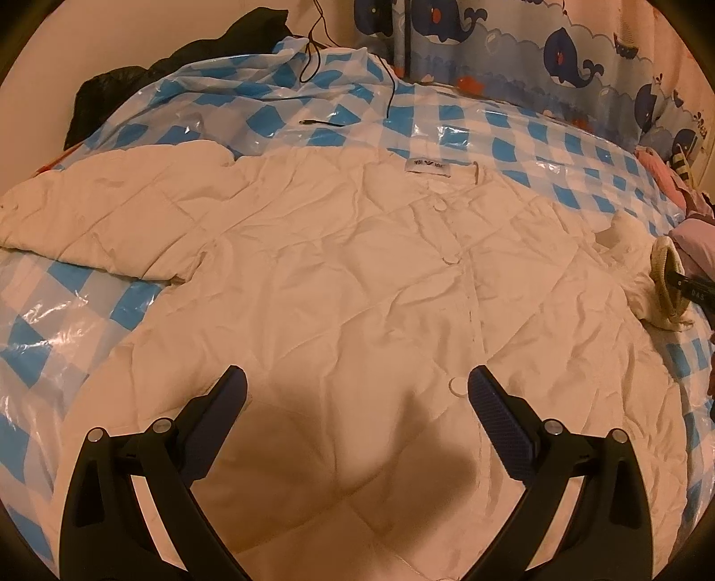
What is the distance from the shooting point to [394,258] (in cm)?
23.6

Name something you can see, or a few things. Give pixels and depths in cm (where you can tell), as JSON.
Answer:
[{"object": "whale-print curtain", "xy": [536, 49]}, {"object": "blue-and-white checked bed cover", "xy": [514, 148], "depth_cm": 43.5}, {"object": "knit cuff", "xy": [659, 267]}, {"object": "cable", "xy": [393, 91]}, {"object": "black garment", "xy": [195, 51]}, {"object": "cream quilted jacket", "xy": [358, 286], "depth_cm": 21.1}]

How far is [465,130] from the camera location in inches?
17.75

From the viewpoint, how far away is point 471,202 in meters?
0.310

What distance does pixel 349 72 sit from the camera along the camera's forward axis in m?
0.433

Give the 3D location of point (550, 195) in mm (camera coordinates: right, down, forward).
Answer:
(343, -169, 376)

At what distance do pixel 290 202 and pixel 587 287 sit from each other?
33.3 centimetres

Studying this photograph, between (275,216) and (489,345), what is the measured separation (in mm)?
227

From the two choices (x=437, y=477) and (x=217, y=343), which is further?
(x=217, y=343)

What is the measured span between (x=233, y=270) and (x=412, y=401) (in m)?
0.173

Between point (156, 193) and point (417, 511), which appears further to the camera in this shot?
point (156, 193)

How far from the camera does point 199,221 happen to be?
9.40 inches

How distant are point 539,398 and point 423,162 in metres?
0.349

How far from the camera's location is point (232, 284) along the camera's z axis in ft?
0.682

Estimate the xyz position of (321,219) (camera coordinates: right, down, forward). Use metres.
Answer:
(-0.035, -0.071, 0.266)

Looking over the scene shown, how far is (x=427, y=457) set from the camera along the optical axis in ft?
0.427

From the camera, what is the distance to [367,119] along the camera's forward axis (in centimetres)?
46.1

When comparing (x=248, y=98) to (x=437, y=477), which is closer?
(x=437, y=477)
